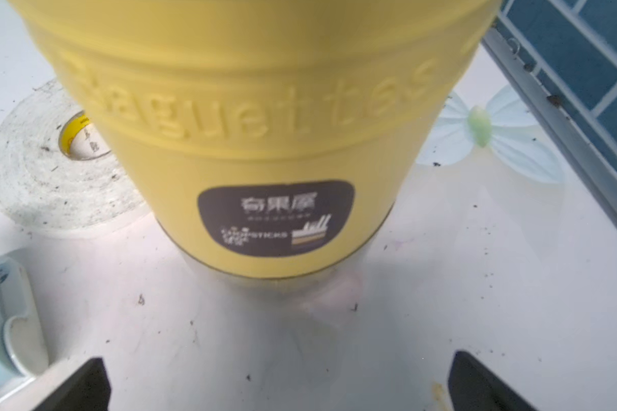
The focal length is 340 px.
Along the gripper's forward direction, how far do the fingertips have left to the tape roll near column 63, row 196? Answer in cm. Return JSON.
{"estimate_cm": 9.8}

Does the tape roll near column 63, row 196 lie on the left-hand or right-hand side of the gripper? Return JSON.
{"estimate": "left"}

